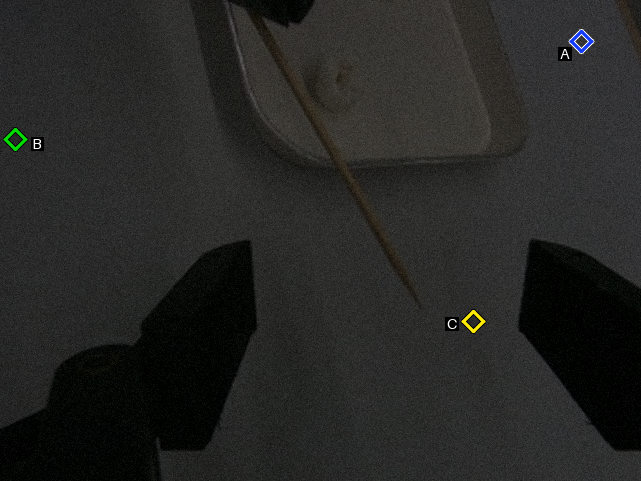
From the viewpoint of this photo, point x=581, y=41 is 31.3 cm away.
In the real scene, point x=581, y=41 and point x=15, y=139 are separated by 36.0 cm, point to point.
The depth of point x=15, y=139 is 12.4 cm.
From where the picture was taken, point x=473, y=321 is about 18.6 cm away.
